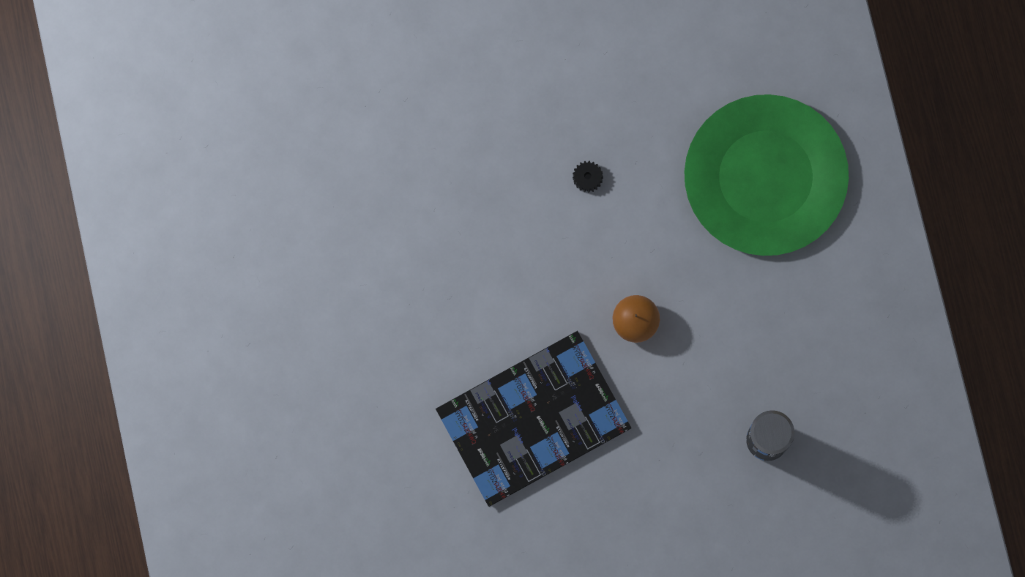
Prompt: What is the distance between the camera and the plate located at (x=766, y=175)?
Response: 3.07 m

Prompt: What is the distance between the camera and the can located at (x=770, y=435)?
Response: 2.90 m

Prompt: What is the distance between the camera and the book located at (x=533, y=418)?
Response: 3.03 m

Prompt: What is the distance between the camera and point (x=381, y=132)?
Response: 3.11 m

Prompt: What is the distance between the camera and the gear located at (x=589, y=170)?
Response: 3.07 m

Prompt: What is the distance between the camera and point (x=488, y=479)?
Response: 3.03 m

